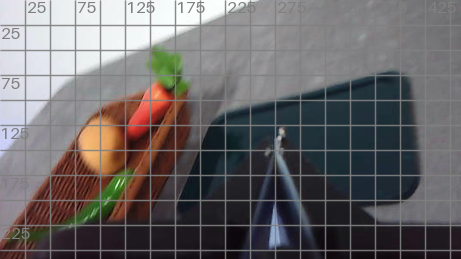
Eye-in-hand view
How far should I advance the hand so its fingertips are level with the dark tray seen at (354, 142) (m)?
approximately 0.233 m
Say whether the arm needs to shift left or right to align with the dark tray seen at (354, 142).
right
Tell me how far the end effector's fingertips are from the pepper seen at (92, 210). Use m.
approximately 0.431 m
